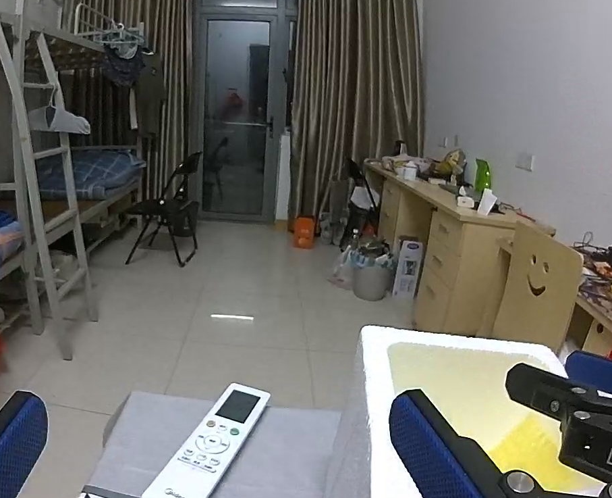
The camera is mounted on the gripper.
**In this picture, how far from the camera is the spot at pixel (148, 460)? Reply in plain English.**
I'd estimate 33 centimetres.

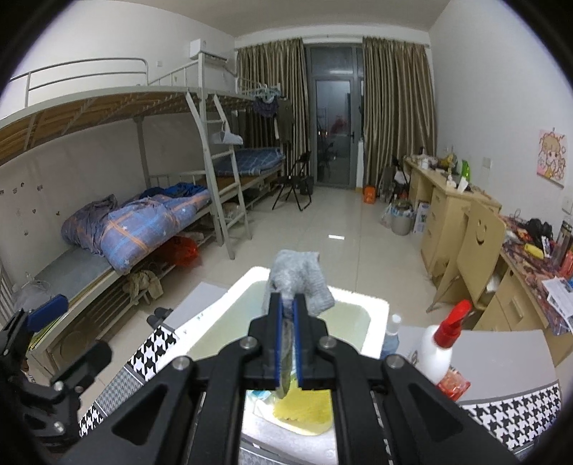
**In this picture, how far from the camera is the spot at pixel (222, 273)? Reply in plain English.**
I'd estimate 173 centimetres.

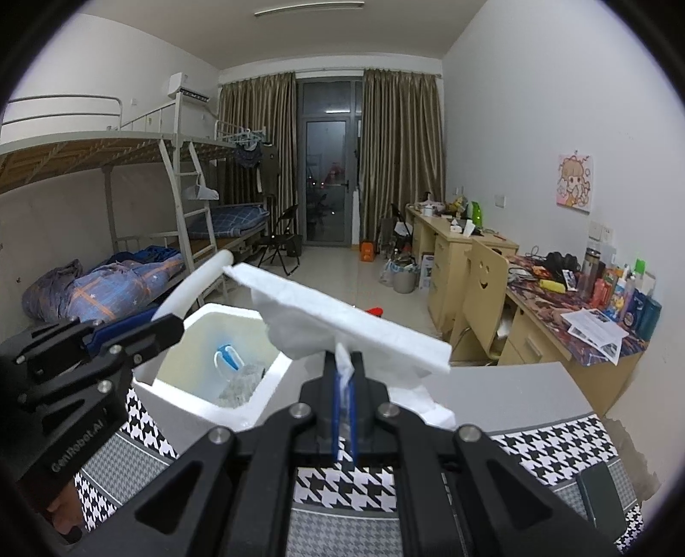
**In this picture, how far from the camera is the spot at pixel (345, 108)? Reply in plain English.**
I'd estimate 325 centimetres.

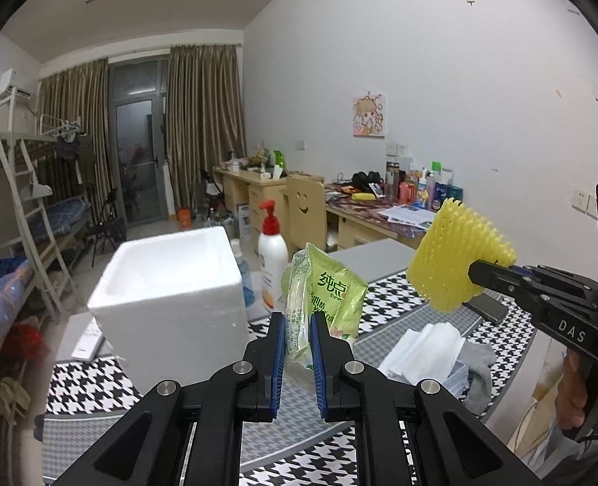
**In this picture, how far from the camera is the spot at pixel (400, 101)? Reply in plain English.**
I'd estimate 125 centimetres.

